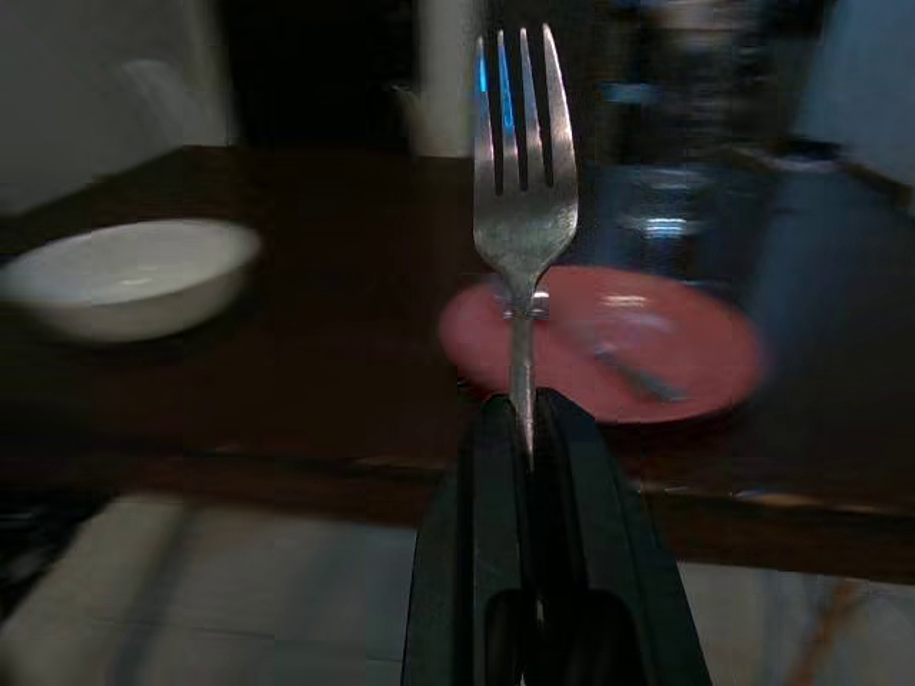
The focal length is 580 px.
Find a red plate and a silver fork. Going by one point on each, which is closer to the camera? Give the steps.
Red plate: at (662, 327), depth ≈ 37.6 cm
Silver fork: at (522, 225), depth ≈ 12.6 cm
Comparison: 12.6 < 37.6
Closer: silver fork
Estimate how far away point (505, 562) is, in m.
0.068
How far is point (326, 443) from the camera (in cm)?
30.0
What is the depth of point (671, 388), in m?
0.326
